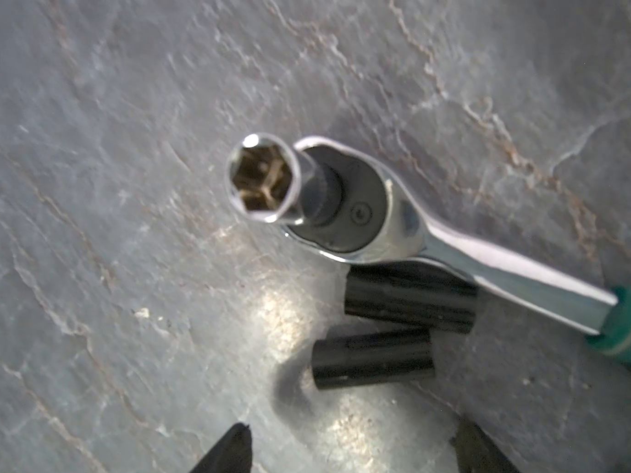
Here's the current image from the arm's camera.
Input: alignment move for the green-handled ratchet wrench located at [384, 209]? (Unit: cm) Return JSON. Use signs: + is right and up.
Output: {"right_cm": 0.9, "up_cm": 6.5}
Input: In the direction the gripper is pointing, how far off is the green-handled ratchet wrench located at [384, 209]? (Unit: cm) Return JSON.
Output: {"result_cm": 1.1}
